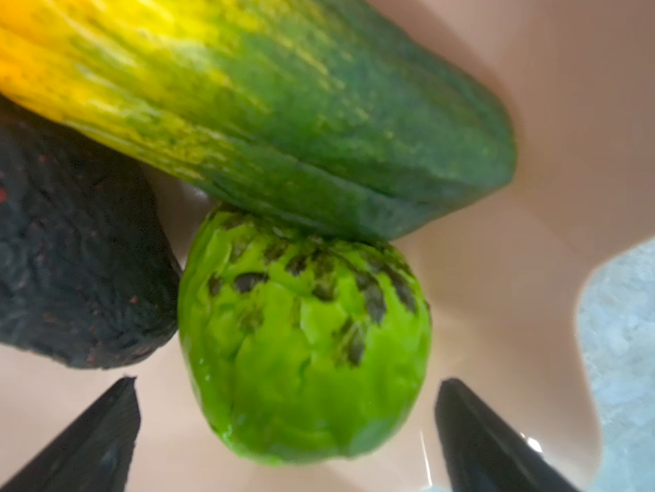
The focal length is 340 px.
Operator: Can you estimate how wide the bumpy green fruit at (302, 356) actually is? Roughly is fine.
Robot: 6 centimeters.
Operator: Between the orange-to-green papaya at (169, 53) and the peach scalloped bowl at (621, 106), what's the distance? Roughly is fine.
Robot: 9 centimeters.
